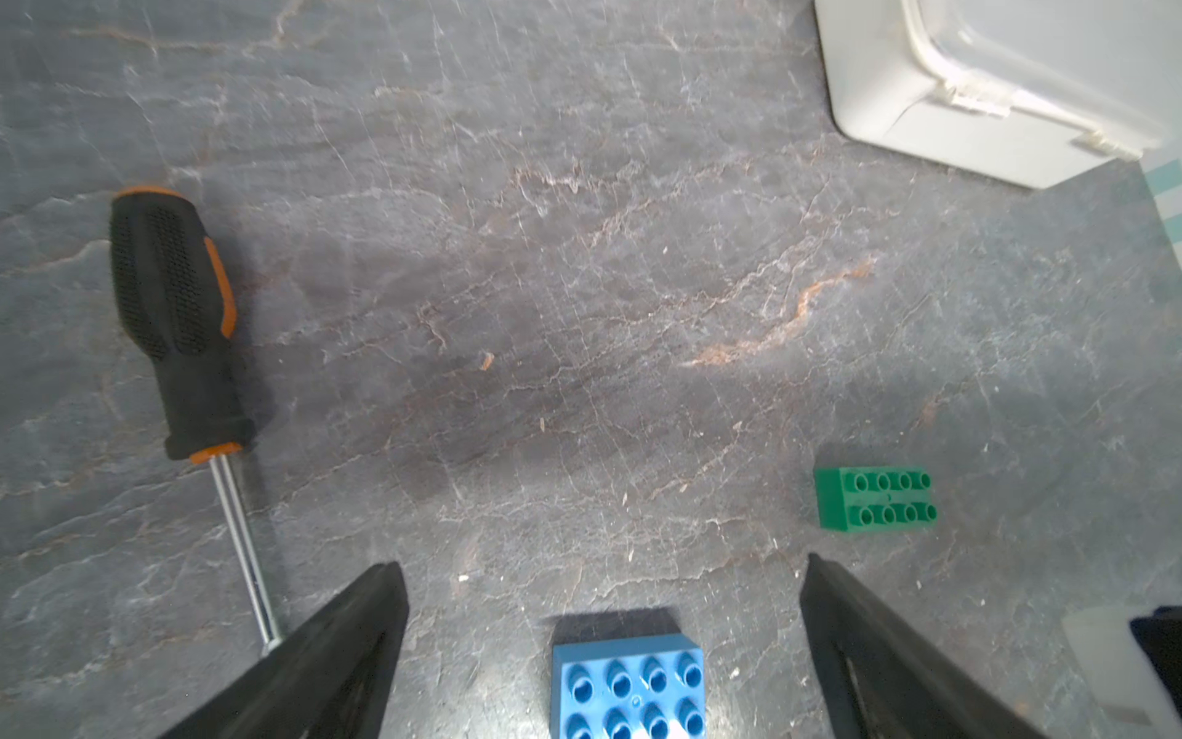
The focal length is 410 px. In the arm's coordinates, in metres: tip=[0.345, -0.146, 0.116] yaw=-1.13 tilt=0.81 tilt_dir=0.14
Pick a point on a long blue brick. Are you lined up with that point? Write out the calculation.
Long blue brick: at (630, 689)
Going straight down, the gripper lands at: (529, 546)
Error right in the image ≈ 0.040 m
Error up in the image ≈ -0.049 m
Image right, in the arm's axes = (cos(yaw), sin(yaw)) = (cos(-1.13), sin(-1.13)) = (0.427, -0.904)
Image up, in the arm's axes = (-sin(yaw), cos(yaw)) = (0.904, 0.427)
Move = error right * image right + error up * image up = 0.040 * (0.427, -0.904) + (-0.049) * (0.904, 0.427) = (-0.027, -0.057) m
New position = tip + move = (0.345, -0.146) + (-0.027, -0.057) = (0.318, -0.203) m
Distance to move = sqrt((-0.027)^2 + (-0.057)^2) = 0.063 m
Lined up (within 0.02 m)? 0.063 >= 0.02, so no
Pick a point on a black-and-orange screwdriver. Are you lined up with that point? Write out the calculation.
Black-and-orange screwdriver: at (176, 319)
Going straight down, the gripper lands at: (529, 546)
Error right in the image ≈ -0.131 m
Error up in the image ≈ 0.075 m
Image right, in the arm's axes = (cos(yaw), sin(yaw)) = (cos(-1.13), sin(-1.13)) = (0.427, -0.904)
Image up, in the arm's axes = (-sin(yaw), cos(yaw)) = (0.904, 0.427)
Move = error right * image right + error up * image up = -0.131 * (0.427, -0.904) + 0.075 * (0.904, 0.427) = (0.012, 0.150) m
New position = tip + move = (0.345, -0.146) + (0.012, 0.150) = (0.357, 0.004) m
Distance to move = sqrt(0.012^2 + 0.150^2) = 0.150 m
Lined up (within 0.02 m)? 0.150 >= 0.02, so no
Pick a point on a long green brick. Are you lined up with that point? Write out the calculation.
Long green brick: at (875, 497)
Going straight down, the gripper lands at: (529, 546)
Error right in the image ≈ 0.185 m
Error up in the image ≈ 0.019 m
Image right, in the arm's axes = (cos(yaw), sin(yaw)) = (cos(-1.13), sin(-1.13)) = (0.427, -0.904)
Image up, in the arm's axes = (-sin(yaw), cos(yaw)) = (0.904, 0.427)
Move = error right * image right + error up * image up = 0.185 * (0.427, -0.904) + 0.019 * (0.904, 0.427) = (0.096, -0.159) m
New position = tip + move = (0.345, -0.146) + (0.096, -0.159) = (0.441, -0.305) m
Distance to move = sqrt(0.096^2 + (-0.159)^2) = 0.186 m
Lined up (within 0.02 m)? 0.186 >= 0.02, so no
